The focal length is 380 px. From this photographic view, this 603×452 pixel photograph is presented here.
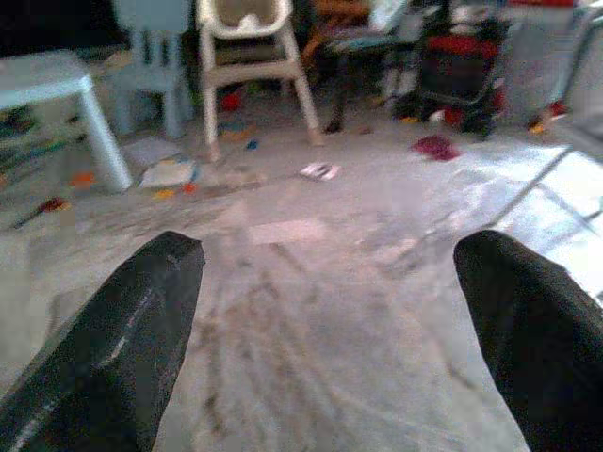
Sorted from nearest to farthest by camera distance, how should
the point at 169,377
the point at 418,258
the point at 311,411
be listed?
the point at 169,377
the point at 311,411
the point at 418,258

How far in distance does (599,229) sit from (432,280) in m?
0.660

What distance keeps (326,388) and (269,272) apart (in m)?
0.392

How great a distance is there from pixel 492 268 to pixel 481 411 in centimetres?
92.3

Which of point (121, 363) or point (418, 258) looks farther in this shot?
point (418, 258)

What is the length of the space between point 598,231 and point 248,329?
1.201 metres

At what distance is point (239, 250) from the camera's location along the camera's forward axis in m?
1.227

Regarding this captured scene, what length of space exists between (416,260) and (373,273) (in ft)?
0.510

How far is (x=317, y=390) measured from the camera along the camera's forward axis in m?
0.869

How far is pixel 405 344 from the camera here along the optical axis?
0.957 metres

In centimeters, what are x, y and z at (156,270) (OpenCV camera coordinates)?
(-2.8, 0.9, 7.5)

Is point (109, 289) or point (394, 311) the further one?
point (394, 311)

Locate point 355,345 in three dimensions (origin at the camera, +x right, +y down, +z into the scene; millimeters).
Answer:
(135, 302, 955)

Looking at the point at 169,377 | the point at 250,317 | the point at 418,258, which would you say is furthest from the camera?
the point at 418,258

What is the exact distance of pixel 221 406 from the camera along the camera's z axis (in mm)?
845

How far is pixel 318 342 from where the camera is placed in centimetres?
95.9

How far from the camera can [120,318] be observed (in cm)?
6.3

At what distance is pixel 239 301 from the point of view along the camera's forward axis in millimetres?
1062

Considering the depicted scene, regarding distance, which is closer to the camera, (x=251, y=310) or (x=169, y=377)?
(x=169, y=377)

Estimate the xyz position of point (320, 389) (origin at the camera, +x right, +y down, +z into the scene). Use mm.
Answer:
(44, 376, 871)

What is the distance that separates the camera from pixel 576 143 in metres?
0.970

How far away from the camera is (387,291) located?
1.091 metres

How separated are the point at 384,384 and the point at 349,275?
1.124 ft
